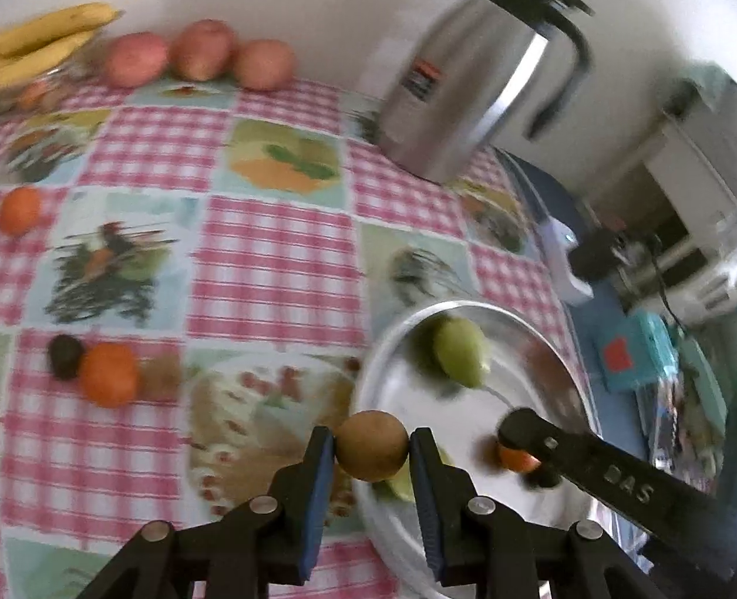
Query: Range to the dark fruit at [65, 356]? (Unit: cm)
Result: 14.2
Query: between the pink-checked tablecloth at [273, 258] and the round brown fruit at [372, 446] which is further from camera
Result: pink-checked tablecloth
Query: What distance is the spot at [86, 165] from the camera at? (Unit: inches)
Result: 8.5
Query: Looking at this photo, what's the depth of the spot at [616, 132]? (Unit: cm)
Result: 48.5
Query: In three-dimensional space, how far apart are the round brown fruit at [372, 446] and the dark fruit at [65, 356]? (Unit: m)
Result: 0.170
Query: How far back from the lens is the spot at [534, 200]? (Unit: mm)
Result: 482
